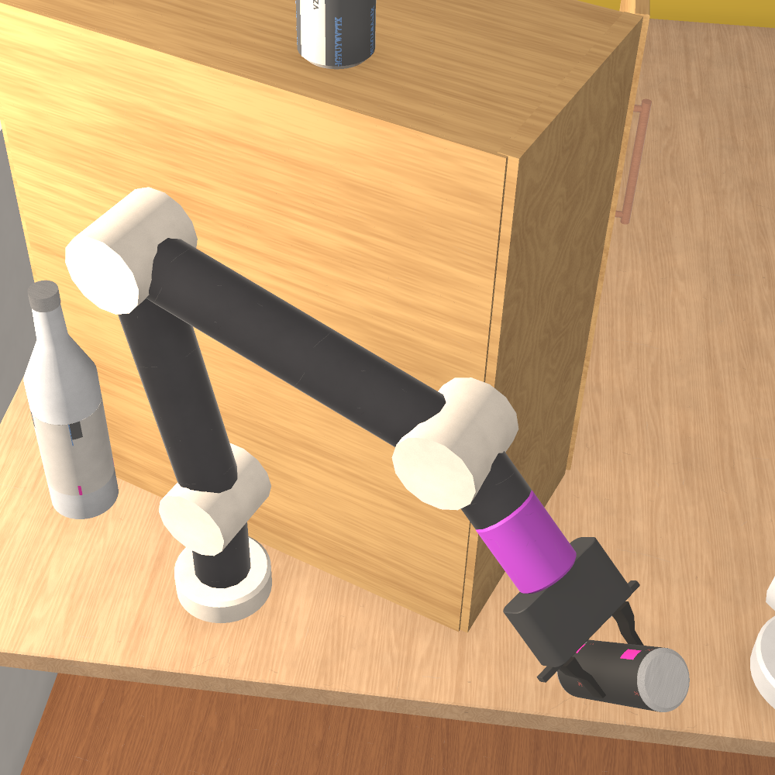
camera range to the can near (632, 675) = 1.1 m
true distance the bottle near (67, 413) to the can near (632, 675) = 0.6 m
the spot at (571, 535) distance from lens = 1.4 m
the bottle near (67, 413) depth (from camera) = 1.3 m
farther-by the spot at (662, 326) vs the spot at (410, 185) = 0.7 m
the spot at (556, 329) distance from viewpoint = 1.2 m
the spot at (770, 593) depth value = 1.2 m
